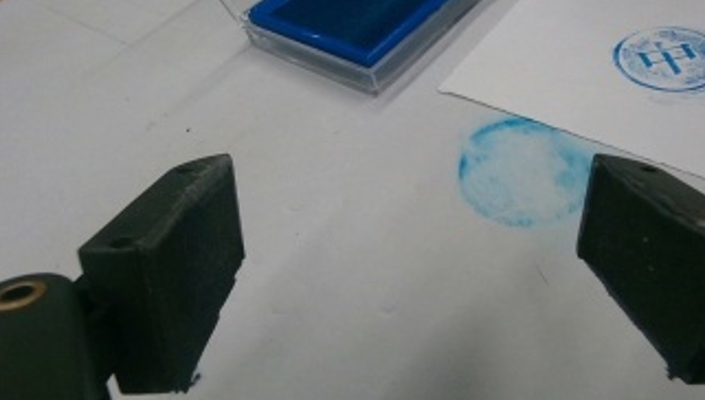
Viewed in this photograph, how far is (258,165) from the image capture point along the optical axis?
0.196 meters

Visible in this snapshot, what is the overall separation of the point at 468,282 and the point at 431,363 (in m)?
0.027

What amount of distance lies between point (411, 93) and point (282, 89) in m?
0.062

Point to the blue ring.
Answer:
(523, 170)

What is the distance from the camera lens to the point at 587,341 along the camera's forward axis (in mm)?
123

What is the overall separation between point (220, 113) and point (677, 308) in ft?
0.643

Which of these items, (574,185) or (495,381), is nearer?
(495,381)

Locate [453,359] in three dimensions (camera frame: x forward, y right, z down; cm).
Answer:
(12.9, 2.8, 4.4)

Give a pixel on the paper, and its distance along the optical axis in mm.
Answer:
(690, 93), 166 mm

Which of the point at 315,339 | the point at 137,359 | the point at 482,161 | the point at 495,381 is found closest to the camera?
the point at 137,359

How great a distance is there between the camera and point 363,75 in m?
0.202

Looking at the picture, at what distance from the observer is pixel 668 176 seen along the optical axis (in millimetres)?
88

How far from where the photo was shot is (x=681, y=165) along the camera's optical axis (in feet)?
0.488

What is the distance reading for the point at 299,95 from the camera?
8.57 inches

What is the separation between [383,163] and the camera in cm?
18.1

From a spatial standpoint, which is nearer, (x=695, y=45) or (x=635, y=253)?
(x=635, y=253)

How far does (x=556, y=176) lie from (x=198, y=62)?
0.189 meters

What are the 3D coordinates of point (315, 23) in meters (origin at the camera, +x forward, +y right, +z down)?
(0.225, -0.017, -0.082)

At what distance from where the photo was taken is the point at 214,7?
0.946 ft
